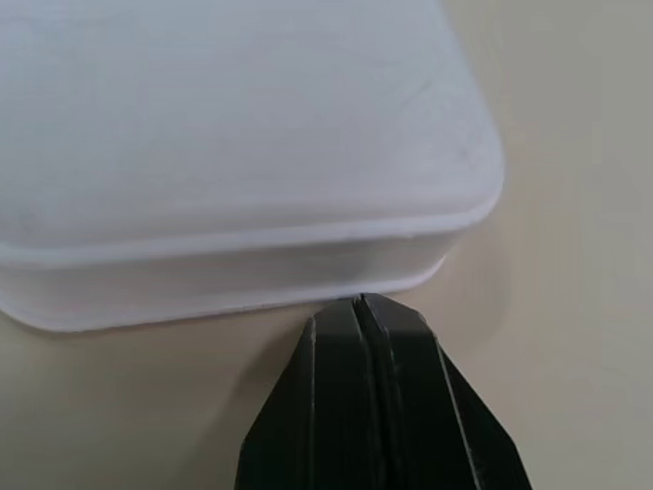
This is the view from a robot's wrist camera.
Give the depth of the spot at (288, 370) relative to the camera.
7.0 centimeters.
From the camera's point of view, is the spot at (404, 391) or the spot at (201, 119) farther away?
The spot at (201, 119).
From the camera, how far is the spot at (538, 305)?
11.2 centimeters.
